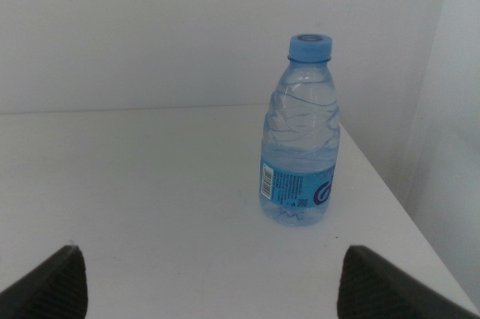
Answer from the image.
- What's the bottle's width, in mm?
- About 62 millimeters.
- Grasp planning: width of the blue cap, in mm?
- About 30 millimeters.
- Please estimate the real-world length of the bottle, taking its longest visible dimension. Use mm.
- About 169 millimeters.
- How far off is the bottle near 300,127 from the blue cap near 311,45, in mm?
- About 66 millimeters.
